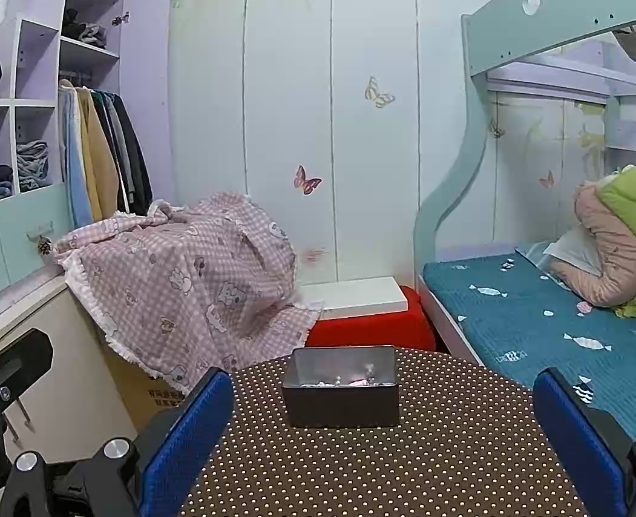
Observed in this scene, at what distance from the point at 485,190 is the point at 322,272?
884 millimetres

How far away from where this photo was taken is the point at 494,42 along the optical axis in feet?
3.859

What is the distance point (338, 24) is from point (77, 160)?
47.97 inches

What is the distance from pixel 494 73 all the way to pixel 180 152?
150.2 cm

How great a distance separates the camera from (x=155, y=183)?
1585 millimetres

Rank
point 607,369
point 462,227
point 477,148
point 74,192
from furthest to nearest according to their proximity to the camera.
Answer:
point 462,227
point 477,148
point 74,192
point 607,369

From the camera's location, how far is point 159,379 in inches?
44.08

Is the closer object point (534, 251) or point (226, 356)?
point (226, 356)

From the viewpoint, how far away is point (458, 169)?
1.623 meters

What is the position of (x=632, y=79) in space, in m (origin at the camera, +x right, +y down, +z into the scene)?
(1.364, -0.841, 1.084)

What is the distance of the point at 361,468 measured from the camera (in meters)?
0.373

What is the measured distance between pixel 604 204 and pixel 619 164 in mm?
685

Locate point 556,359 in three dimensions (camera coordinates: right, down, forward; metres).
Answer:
(0.684, 0.299, 0.898)

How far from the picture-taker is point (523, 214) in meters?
1.694

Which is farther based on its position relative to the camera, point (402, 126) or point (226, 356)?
point (402, 126)

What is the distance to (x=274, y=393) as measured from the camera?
531 millimetres

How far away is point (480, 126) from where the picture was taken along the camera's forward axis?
1.556 m

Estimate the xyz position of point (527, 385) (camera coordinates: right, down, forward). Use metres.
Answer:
(0.541, 0.338, 0.829)

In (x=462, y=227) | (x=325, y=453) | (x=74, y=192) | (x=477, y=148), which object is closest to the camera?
(x=325, y=453)

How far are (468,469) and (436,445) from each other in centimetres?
5.4

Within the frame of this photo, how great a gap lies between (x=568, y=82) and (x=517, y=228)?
847 mm

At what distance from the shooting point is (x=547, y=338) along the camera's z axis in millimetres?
1019

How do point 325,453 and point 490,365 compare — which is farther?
point 490,365
